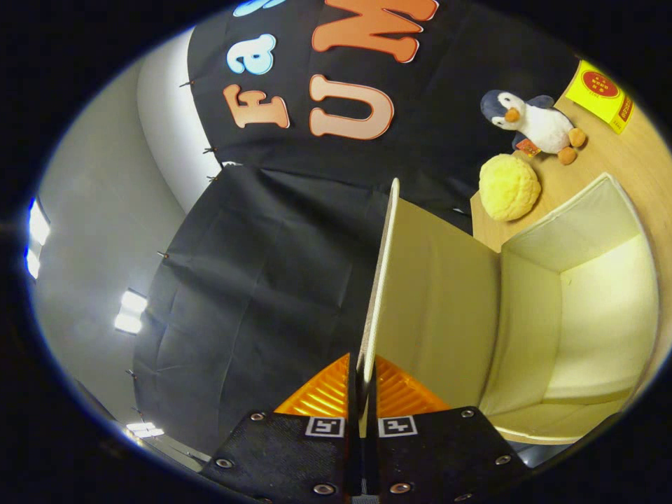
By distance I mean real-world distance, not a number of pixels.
How far is pixel (380, 105) to pixel (208, 167)?
145.8 centimetres

Along the viewing direction, how far away is pixel (315, 142)?
84.3 centimetres

From the camera's point of view, is pixel (313, 93) more than 30 centimetres away? Return a boolean.
true

How far apart are pixel (315, 142) and pixel (198, 305) in real space, point to point?
96.0 centimetres

Which is the closer of the two, pixel (208, 167) or pixel (380, 105)?
pixel (380, 105)

How far back from the lens is pixel (515, 358)?
17.6 centimetres

Between pixel (314, 235) and pixel (313, 93), how far is it?
65.9 centimetres

